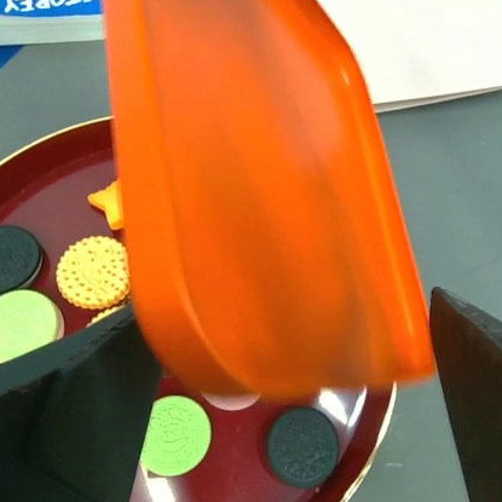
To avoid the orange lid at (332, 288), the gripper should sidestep left.
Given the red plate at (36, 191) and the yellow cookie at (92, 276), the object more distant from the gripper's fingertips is the red plate.
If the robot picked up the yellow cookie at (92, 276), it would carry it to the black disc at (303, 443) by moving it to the right in the frame.
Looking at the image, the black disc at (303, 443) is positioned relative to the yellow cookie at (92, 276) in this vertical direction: down.
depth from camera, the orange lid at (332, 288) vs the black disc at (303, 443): closer
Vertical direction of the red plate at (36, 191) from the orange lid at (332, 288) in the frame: up
